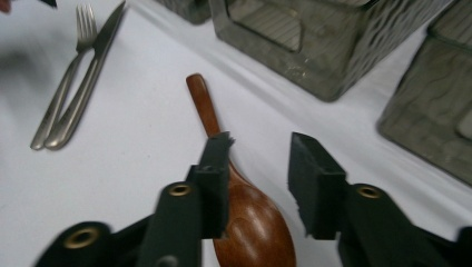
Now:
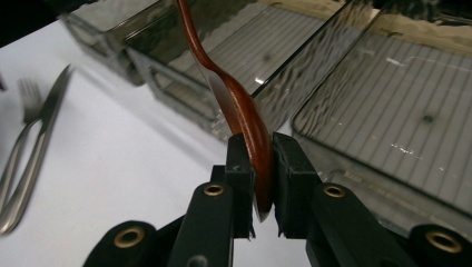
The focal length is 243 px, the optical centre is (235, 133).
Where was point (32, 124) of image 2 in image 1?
[85, 53]
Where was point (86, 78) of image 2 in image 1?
[141, 16]
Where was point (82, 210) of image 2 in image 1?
[134, 136]
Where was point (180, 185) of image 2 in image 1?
[245, 122]
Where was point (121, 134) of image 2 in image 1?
[178, 68]
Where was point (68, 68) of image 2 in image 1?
[124, 4]
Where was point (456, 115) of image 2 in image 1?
out of view
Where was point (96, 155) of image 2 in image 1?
[150, 85]
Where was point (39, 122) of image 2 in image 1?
[92, 52]
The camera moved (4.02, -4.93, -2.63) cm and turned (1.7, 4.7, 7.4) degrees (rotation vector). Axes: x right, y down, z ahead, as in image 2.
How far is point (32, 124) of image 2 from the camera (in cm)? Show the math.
In image 1: (85, 53)
Lens distortion: small
With the camera's turn undone = (85, 53) rotated by (-1.7, -4.7, -7.4) degrees = (48, 79)
Parallax in y = 79 − 124 = -45 px
Pixels from centre = 79 − 133 = -54 px
Depth = (focal length × move down − pixels from centre × move ahead) ÷ parallax = (243 × (-4.93) − (-54) × (-2.63)) ÷ (-45) = (-1197.99 − 142.02) ÷ (-45) = -1340.01 ÷ (-45) = 29.8 cm
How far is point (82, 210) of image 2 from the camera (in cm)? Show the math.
In image 1: (134, 136)
Lens distortion: small
With the camera's turn undone = (134, 136) rotated by (-1.7, -4.7, -7.4) degrees = (111, 158)
Parallax in y = 158 − 210 = -52 px
Pixels from centre = 158 − 133 = 25 px
Depth = (focal length × move down − pixels from centre × move ahead) ÷ parallax = (243 × (-4.93) − 25 × (-2.63)) ÷ (-52) = (-1197.99 − (-65.75)) ÷ (-52) = -1132.24 ÷ (-52) = 21.8 cm
